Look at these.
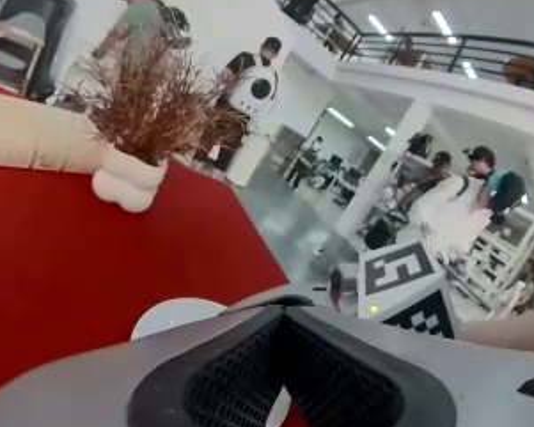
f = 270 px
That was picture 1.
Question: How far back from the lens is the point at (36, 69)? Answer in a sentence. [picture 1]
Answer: The depth is 1.79 metres.

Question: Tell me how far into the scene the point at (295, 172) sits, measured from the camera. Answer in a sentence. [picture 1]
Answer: It's roughly 4.95 metres from the lens.

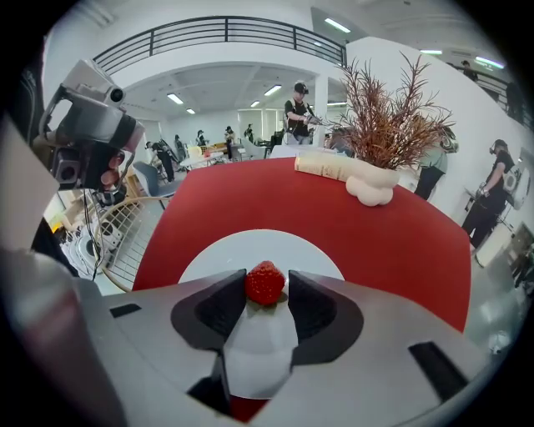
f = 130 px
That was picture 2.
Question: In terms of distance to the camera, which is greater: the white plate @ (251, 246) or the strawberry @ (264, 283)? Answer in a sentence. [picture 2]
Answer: The white plate is further.

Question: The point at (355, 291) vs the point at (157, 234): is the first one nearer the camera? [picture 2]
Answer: yes

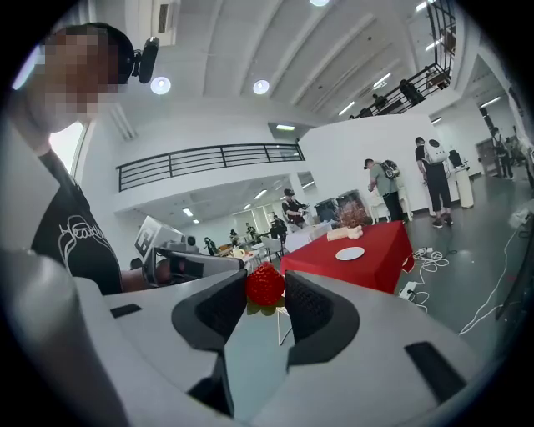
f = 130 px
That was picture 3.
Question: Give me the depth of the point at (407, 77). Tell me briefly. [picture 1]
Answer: About 3.45 metres from the camera.

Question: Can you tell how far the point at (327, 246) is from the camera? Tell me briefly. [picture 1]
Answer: 3.24 metres.

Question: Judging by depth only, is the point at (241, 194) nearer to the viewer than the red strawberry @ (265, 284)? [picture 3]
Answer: no

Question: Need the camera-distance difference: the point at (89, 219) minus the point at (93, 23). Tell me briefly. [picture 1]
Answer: -1.74 metres.

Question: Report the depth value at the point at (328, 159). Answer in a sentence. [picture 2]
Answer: It's 0.33 metres away.

